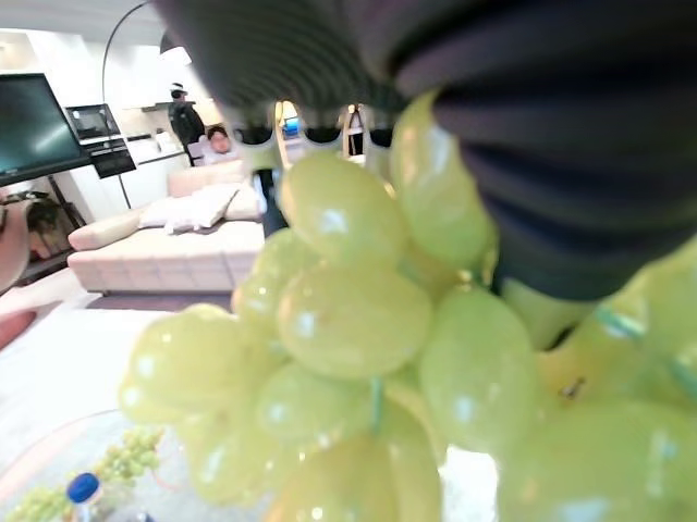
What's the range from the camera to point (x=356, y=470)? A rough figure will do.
~7 cm
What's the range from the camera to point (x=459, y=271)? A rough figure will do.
~8 cm
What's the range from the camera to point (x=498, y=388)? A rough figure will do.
~7 cm
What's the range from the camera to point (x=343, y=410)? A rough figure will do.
~8 cm
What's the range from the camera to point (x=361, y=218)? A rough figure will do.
~7 cm
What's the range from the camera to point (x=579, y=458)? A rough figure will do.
~7 cm
